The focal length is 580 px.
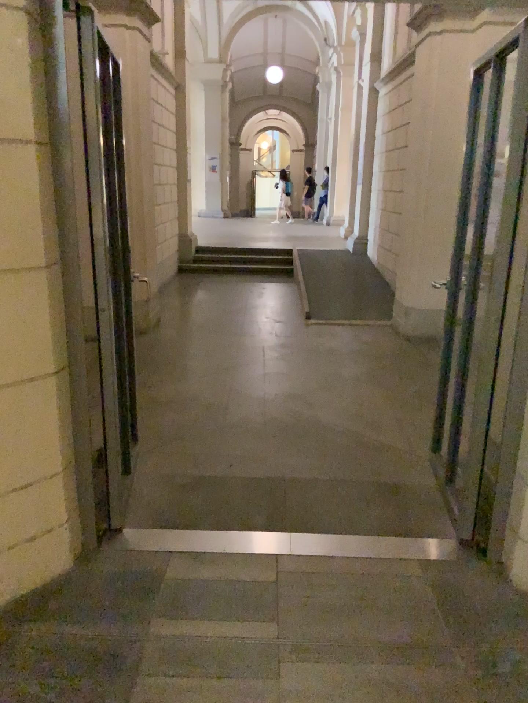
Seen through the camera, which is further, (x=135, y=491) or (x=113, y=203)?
(x=135, y=491)

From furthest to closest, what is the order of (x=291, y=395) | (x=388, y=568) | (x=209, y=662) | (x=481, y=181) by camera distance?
(x=291, y=395)
(x=481, y=181)
(x=388, y=568)
(x=209, y=662)

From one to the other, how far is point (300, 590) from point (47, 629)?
3.03 ft

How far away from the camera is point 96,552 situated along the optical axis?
246 centimetres

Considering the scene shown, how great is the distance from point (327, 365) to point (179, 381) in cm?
128

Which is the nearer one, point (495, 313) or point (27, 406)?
point (27, 406)

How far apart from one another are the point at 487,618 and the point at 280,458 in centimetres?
144

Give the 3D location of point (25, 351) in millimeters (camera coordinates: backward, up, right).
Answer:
(-2059, -27, -839)

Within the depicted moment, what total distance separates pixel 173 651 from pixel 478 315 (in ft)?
5.59

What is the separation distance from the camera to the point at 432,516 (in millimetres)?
2764

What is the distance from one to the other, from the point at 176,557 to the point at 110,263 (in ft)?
4.08

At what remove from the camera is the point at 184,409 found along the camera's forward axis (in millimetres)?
4008

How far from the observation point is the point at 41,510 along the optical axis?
2.22m

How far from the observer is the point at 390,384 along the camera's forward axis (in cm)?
457

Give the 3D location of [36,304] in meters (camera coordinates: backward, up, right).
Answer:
(-2.06, 0.14, -0.80)

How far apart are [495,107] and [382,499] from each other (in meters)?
1.88

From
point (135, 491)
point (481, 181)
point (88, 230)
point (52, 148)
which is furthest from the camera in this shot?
point (135, 491)

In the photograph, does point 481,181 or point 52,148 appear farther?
point 481,181

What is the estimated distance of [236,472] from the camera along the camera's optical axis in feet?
10.4

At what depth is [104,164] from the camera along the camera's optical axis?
2203 mm

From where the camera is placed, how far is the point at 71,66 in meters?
2.06

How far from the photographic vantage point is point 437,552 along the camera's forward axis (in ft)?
8.22

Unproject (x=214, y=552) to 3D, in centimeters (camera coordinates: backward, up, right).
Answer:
(-247, -88, -21)
